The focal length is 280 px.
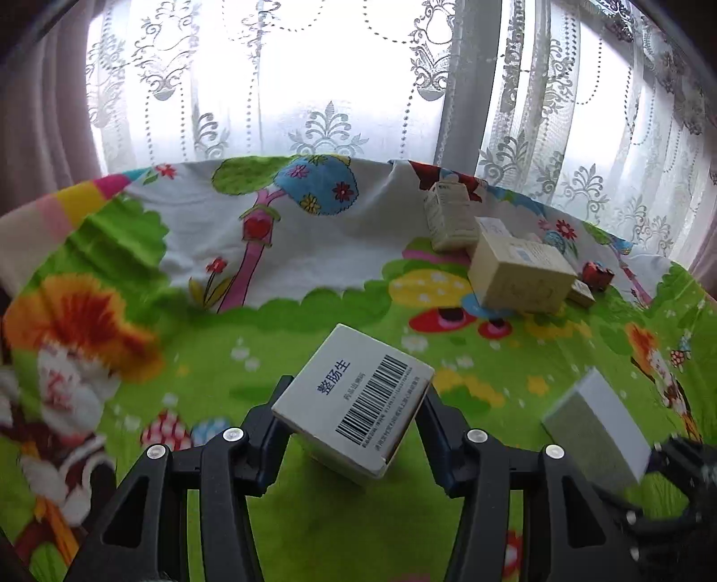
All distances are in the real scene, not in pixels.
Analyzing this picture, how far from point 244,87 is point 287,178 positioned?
7.26 inches

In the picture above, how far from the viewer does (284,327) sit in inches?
7.62

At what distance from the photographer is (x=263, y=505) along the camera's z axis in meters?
0.10

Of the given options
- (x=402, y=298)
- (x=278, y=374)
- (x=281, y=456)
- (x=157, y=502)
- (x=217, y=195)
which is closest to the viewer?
(x=157, y=502)

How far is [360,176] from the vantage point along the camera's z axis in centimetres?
29.2

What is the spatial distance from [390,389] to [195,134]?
40.7 cm

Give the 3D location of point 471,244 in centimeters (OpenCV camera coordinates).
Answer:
(12.2, -6.7, 26.4)

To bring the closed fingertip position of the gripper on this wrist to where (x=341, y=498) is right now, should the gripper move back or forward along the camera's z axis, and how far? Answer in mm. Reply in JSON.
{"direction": "back", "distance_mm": 18}

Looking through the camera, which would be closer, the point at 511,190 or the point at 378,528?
the point at 378,528

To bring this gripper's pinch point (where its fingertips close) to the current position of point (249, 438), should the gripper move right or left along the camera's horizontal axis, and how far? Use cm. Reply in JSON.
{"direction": "left", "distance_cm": 3.2}

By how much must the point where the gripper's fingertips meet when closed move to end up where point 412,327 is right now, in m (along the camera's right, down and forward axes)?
(0.044, -0.021, 0.073)

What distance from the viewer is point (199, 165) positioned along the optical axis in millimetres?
269

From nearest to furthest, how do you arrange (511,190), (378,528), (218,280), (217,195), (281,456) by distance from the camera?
(281,456), (378,528), (218,280), (217,195), (511,190)

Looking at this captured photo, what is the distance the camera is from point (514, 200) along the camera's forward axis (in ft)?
1.05

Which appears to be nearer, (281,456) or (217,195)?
(281,456)

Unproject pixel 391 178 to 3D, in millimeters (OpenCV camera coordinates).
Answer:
(42, -145, 282)

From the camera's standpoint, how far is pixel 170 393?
0.457 ft

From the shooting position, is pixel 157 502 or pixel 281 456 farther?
pixel 281 456

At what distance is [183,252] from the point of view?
0.20 metres

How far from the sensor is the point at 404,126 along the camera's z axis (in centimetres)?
34.0

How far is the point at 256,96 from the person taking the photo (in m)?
0.27

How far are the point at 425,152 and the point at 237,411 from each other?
41.6 centimetres

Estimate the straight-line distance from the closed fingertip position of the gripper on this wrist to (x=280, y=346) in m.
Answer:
0.07

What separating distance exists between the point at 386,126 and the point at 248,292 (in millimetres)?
312

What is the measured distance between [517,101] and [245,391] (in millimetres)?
504

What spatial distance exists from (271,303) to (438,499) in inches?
7.02

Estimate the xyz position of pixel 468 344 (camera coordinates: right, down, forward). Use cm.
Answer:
(8.6, 2.7, 19.5)
